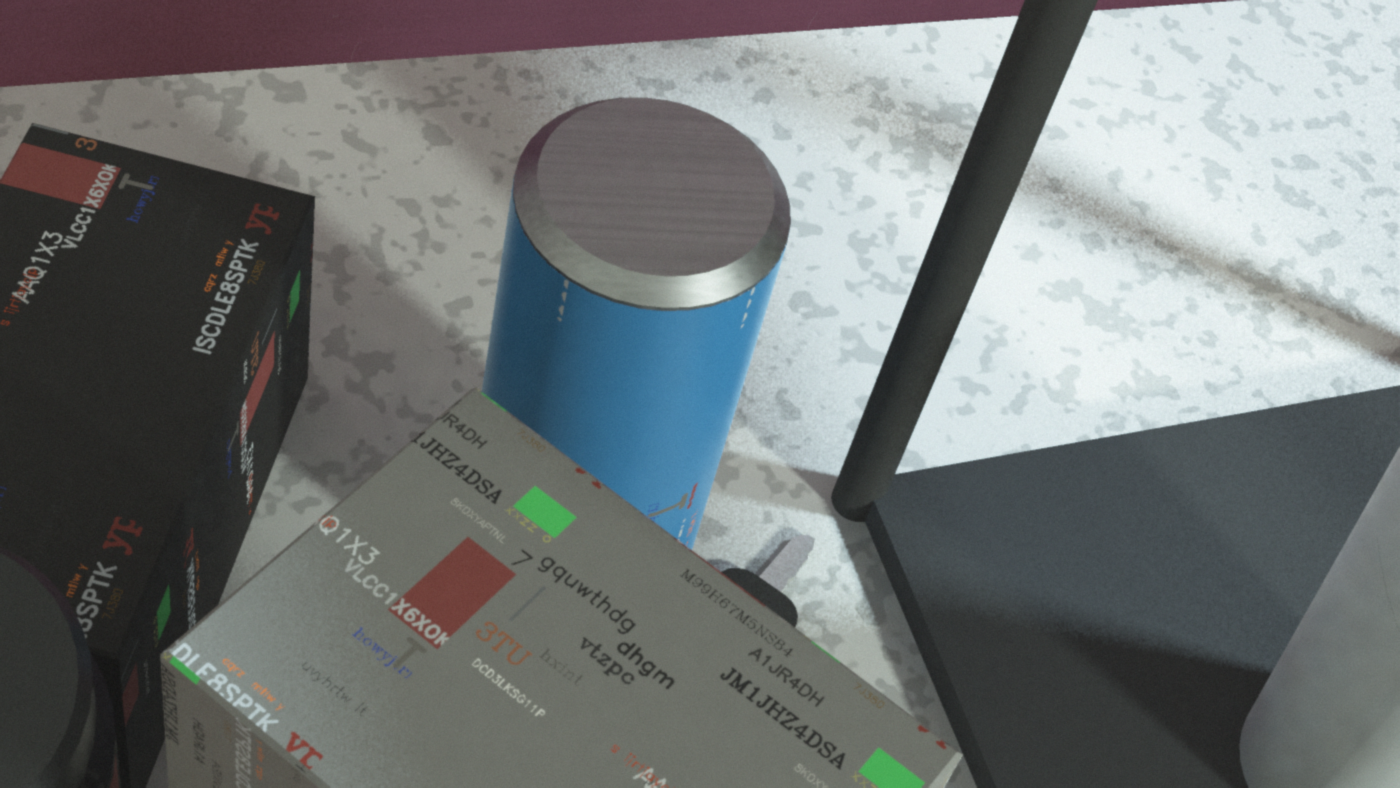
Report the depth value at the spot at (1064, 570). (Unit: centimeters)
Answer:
51.3
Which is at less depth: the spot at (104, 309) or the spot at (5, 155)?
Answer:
spot at (104, 309)
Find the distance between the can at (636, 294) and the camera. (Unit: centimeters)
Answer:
38.2
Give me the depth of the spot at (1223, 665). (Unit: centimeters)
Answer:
50.4
